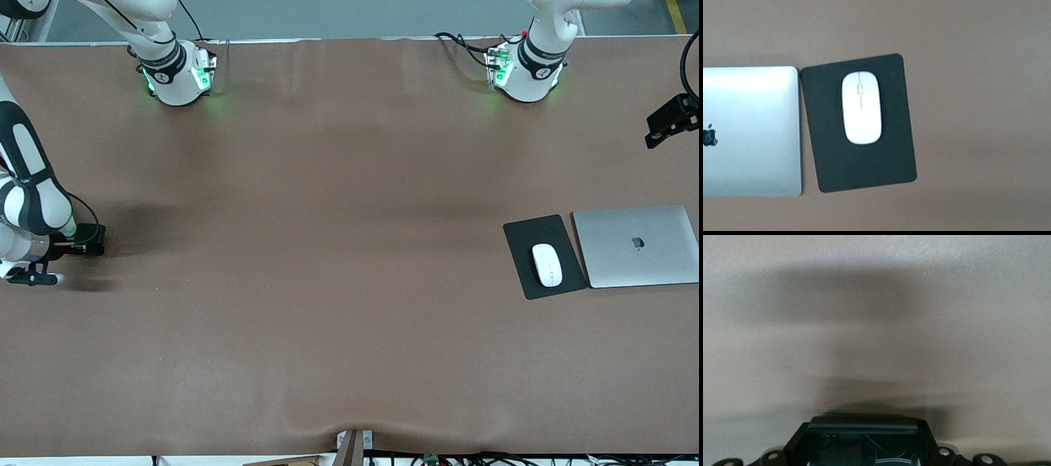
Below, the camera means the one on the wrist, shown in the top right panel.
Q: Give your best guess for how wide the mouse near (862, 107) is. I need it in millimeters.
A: 59 millimeters.
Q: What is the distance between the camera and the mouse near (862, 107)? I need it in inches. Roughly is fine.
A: 24 inches.
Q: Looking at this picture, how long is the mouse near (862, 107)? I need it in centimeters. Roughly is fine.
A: 11 centimeters.
